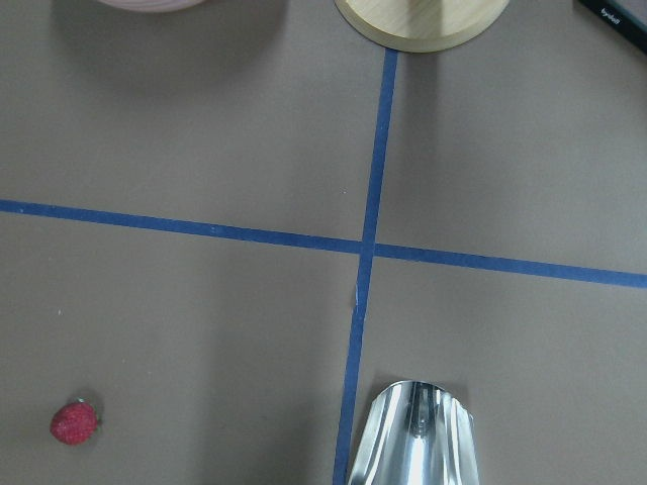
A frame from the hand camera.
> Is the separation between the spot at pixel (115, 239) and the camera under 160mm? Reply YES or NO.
NO
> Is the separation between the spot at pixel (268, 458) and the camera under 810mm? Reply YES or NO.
YES
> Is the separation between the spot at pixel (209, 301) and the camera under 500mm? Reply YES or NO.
YES
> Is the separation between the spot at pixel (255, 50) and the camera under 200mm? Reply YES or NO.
NO
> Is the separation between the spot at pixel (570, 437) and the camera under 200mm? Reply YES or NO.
NO
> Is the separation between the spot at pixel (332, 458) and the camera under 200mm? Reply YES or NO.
NO
